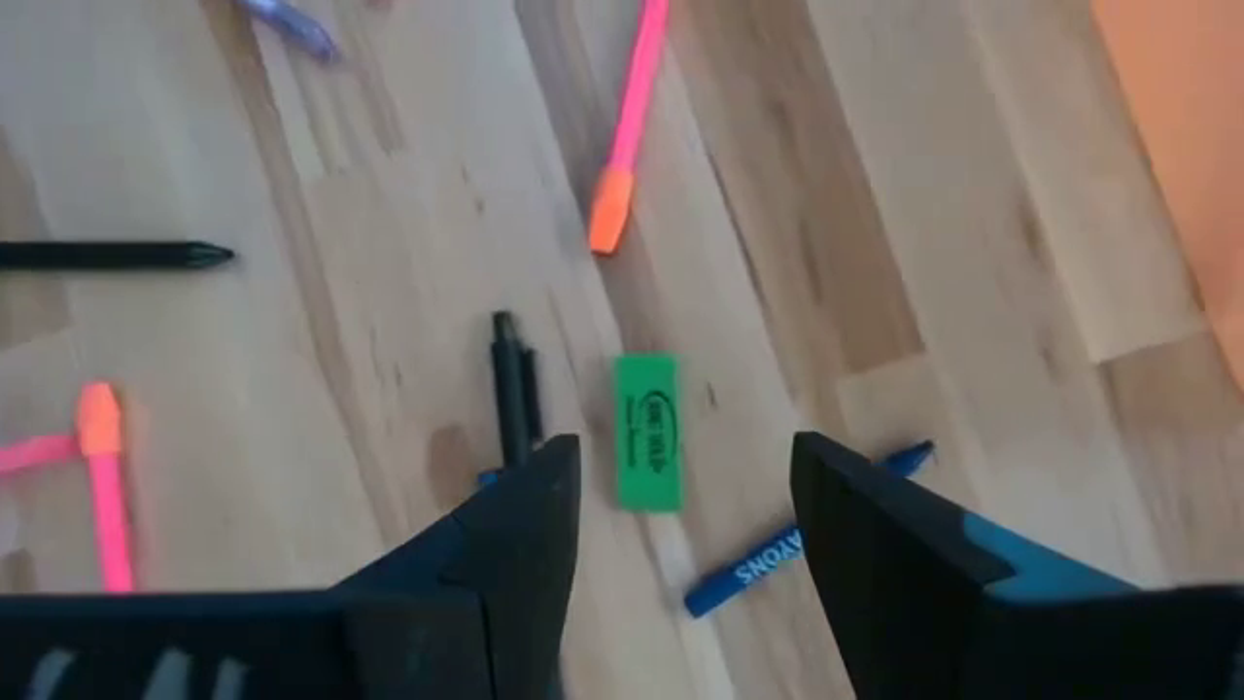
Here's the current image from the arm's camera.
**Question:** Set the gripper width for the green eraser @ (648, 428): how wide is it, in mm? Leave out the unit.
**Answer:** 20

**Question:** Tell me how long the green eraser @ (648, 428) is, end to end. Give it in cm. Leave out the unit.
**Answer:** 4.9

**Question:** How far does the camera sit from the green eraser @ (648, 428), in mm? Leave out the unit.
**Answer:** 193

